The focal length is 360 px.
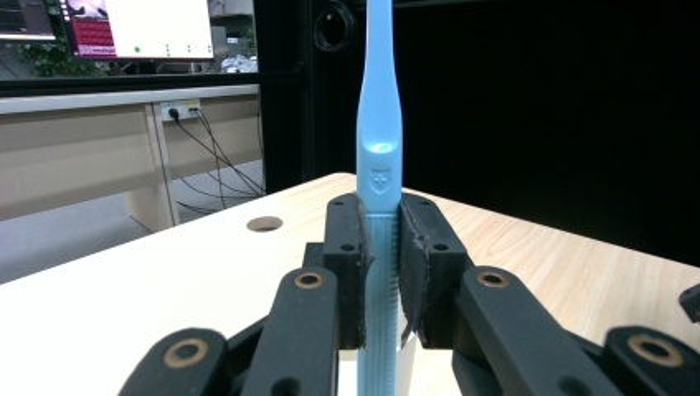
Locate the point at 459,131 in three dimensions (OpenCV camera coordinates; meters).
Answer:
(0.297, -0.182, 0.970)

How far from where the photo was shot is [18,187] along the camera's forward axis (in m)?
1.189

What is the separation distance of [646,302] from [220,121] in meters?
1.621

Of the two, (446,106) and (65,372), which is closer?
(65,372)

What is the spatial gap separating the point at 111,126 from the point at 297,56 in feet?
2.432

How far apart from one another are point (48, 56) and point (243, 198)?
78.66 inches

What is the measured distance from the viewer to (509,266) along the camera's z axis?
397 millimetres

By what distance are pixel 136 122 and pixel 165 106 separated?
128mm

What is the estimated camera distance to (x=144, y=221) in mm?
1722

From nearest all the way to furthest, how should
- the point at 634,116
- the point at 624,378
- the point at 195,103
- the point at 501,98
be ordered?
the point at 624,378 → the point at 634,116 → the point at 501,98 → the point at 195,103

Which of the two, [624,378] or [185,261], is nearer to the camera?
[624,378]

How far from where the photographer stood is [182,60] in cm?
170.4

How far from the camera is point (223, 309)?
1.067ft

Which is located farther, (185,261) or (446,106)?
(446,106)

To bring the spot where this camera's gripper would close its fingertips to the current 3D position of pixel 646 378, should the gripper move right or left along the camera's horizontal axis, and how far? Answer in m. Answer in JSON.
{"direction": "right", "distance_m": 0.031}

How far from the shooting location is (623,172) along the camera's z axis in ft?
2.386

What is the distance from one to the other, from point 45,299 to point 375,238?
38.5cm

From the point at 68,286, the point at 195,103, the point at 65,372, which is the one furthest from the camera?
the point at 195,103

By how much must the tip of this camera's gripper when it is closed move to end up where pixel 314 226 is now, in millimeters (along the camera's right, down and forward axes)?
(-58, 31, 370)

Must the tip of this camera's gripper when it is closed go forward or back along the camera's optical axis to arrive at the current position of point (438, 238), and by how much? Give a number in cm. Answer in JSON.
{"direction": "back", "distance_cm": 3.3}

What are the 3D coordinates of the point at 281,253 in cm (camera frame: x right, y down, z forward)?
(-8.0, 6.4, 41.9)

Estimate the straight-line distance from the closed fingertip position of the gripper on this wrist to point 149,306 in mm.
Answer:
303

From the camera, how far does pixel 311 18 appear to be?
123.3 cm

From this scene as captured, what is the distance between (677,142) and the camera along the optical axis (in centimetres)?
66.5

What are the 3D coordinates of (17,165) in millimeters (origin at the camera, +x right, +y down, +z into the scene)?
(-1093, -107, 1168)

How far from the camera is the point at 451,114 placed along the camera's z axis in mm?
979

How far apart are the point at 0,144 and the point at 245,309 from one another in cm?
131.7
